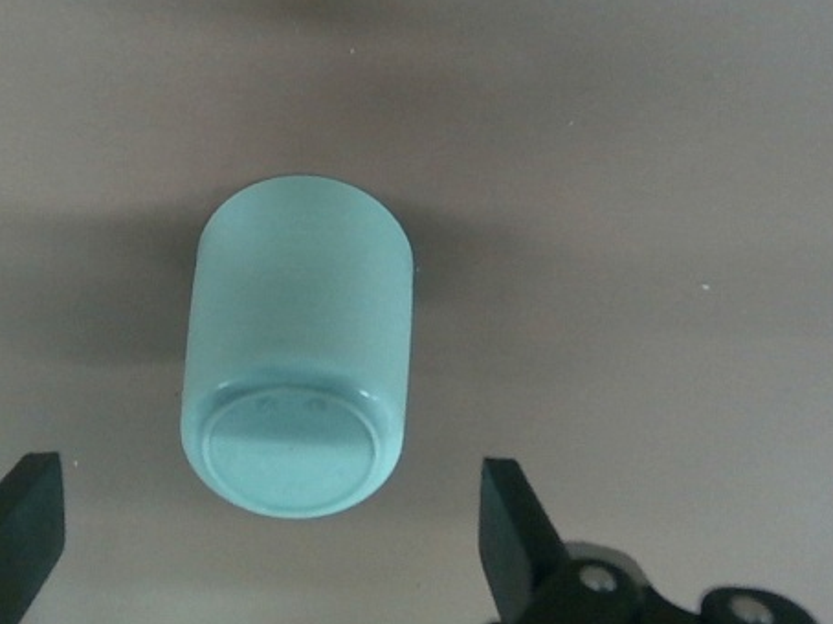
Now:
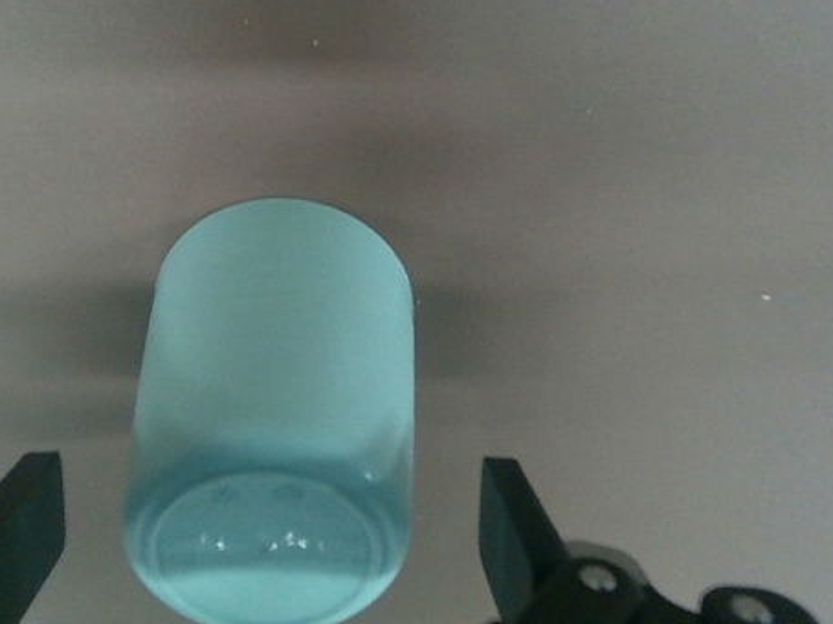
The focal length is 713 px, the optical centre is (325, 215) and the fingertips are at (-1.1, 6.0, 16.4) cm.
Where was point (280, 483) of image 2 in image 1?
[309, 397]
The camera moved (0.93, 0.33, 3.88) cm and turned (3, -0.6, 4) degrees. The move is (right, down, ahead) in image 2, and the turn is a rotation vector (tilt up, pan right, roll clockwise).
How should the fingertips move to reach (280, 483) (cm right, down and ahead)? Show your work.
In image 1: (309, 397)
Lens distortion: small
Corrected for the turn = (309, 397) rotated by (-3, 0.6, -4) degrees = (331, 438)
Disparity in x = 331 - 280 = 51 px
Pixels from centre = 331 - 325 = 6 px
Depth = (focal length × move right - pixels from centre × move ahead) / disparity = (713 × 0.93 - 6 × 3.88) / 51 = (663.09 - 23.28) / 51 = 639.81 / 51 = 12.5 cm
Right of the camera = (x - centre x) × depth / focal length = (280 - 325) × 12.5 / 713 = -0.8 cm
Down from the camera = (y - centre y) × depth / focal length = (483 - 215) × 12.5 / 713 = 4.7 cm
From the fingertips = (right, down, depth) - fingertips = (-0.8, 4.7, 12.5) - (-1.1, 6.0, 16.4) = (0.3, -1.3, -3.9) cm
Would closing now pinch that exact spot? maybe
